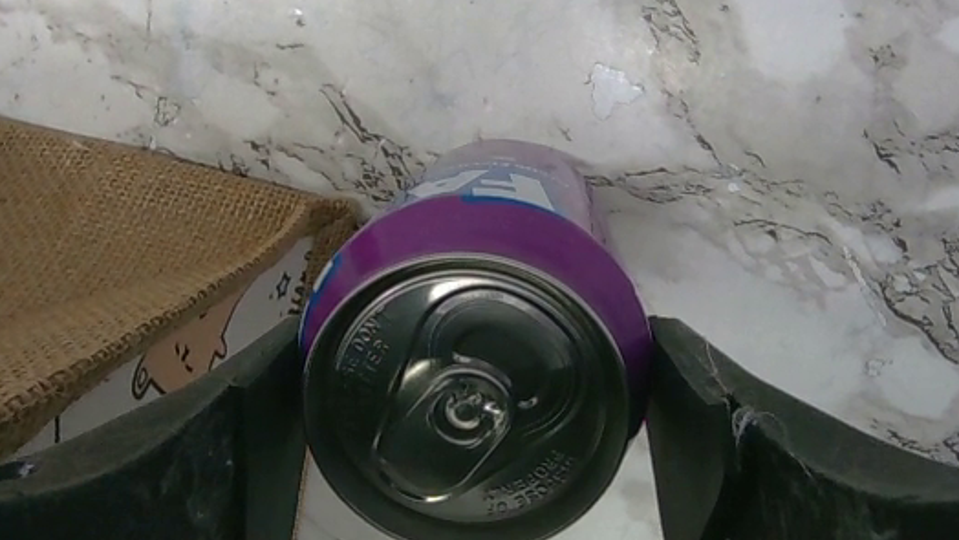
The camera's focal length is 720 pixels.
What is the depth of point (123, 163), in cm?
21.4
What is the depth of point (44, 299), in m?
0.171
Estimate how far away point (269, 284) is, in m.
0.197
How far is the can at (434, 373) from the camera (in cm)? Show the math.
Actual size: about 6.2 cm
Edge pixels: (306, 431), (631, 285)
Size in pixels = sqrt((631 - 306)^2 + (431 - 285)^2) = 356 px
Depth = focal length * actual size / size in pixels = 720 * 6.2 / 356 = 12.5 cm
